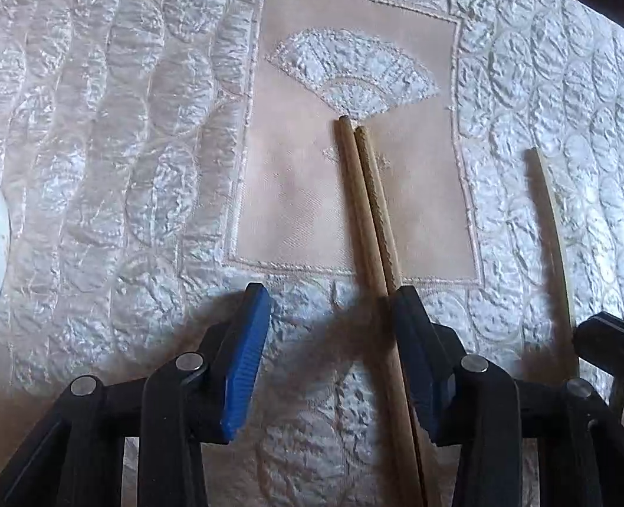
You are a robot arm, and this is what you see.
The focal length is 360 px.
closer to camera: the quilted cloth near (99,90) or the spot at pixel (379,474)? The spot at pixel (379,474) is closest.
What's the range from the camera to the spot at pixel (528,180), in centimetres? It's 15.9 cm away.
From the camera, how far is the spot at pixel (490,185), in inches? Estimated at 6.1 in.
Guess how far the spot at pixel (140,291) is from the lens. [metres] The depth is 0.123 m.
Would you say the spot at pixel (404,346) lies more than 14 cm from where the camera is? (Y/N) N
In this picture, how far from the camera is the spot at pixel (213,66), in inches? Roughly 5.7 in.
